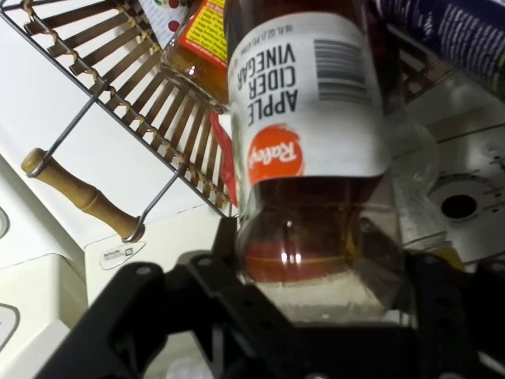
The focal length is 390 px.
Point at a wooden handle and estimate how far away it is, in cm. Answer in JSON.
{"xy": [81, 191], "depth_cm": 28.9}
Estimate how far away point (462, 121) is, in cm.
44.0
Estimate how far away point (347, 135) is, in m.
0.12
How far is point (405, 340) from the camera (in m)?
0.09
